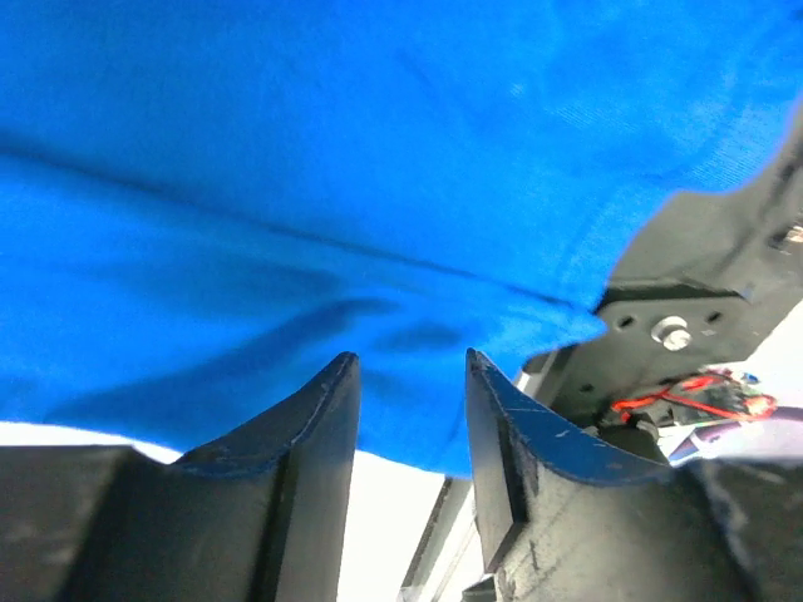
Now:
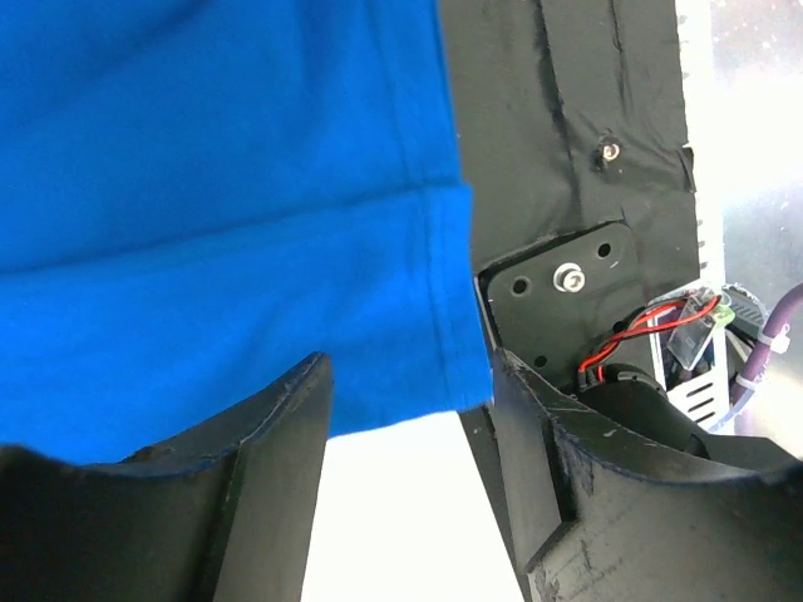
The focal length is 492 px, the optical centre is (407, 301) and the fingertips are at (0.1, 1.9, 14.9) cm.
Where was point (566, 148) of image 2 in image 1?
[764, 210]
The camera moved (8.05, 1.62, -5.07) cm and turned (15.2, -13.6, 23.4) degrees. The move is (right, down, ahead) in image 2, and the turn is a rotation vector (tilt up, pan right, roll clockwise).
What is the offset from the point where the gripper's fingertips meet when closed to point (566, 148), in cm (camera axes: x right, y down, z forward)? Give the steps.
Same point in image 1: (764, 210)
Lens distortion: small
Without the rotation = (764, 210) rotated by (-15.2, 13.6, -23.4) degrees = (894, 152)
Parallax in x = 894 - 566 = 328 px
Pixels from centre = 894 - 407 = 487 px
Depth = (focal length × move right - pixels from centre × move ahead) / parallax = (492 × 8.05 - 487 × (-5.07)) / 328 = (3960.6 - (-2469.09)) / 328 = 6429.69 / 328 = 19.6 cm
Right of the camera = (x - centre x) × depth / focal length = (566 - 407) × 19.6 / 492 = 6.3 cm
Down from the camera = (y - centre y) × depth / focal length = (148 - 301) × 19.6 / 492 = -6.1 cm
From the fingertips = (right, down, depth) - fingertips = (6.3, -6.1, 19.6) - (0.1, 1.9, 14.9) = (6.2, -8.0, 4.7) cm
Between the fingers? no
